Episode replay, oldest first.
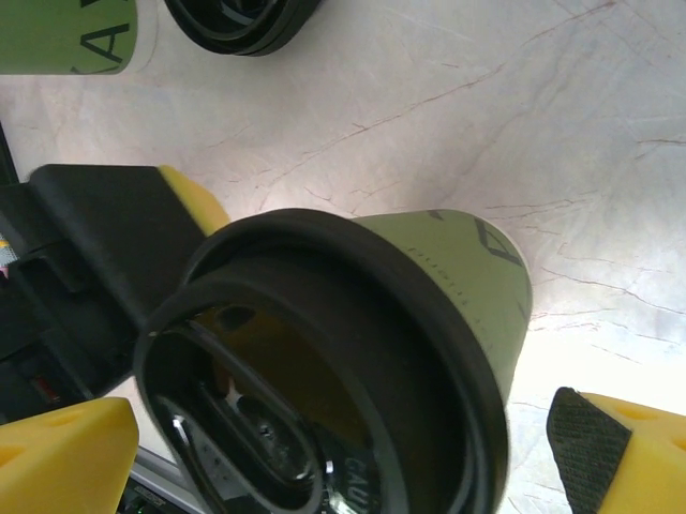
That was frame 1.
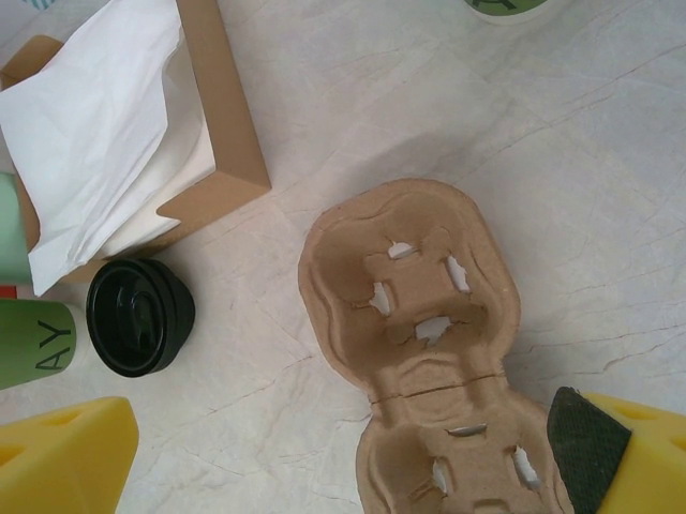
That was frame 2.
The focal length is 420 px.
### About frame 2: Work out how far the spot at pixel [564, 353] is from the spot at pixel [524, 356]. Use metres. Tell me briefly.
Straight line: 0.020 meters.

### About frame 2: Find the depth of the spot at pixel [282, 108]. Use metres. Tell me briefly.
It's about 0.309 meters away.

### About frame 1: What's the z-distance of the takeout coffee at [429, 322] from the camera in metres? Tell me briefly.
0.070 meters, roughly.

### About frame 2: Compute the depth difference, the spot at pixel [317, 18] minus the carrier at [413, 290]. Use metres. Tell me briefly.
by 0.044 meters

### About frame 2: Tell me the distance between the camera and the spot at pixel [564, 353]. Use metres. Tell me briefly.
Around 0.220 meters.

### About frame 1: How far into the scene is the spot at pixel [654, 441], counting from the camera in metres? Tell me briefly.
Its depth is about 0.067 meters.

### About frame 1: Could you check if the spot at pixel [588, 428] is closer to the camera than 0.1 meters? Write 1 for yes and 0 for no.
1

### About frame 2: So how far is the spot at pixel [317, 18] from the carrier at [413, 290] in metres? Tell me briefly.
roughly 0.206 meters

